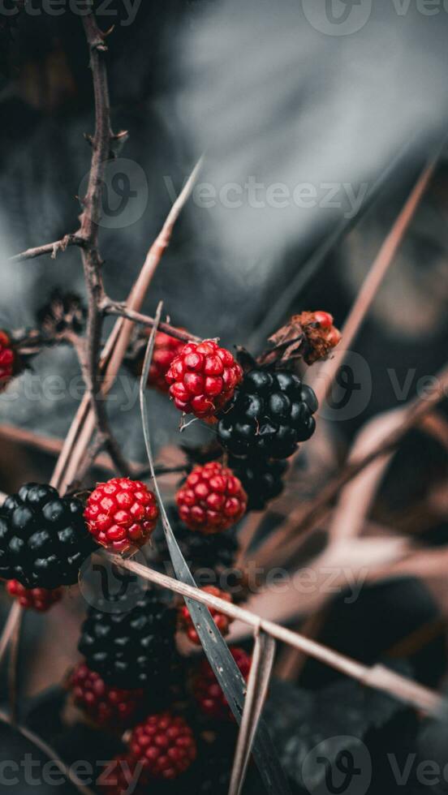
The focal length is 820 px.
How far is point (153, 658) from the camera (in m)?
0.16
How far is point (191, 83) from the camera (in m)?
0.23
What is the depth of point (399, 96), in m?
0.24
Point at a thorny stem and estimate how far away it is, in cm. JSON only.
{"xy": [92, 235], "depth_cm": 15.1}
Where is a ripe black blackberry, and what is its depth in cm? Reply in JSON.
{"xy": [131, 641], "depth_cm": 16.3}
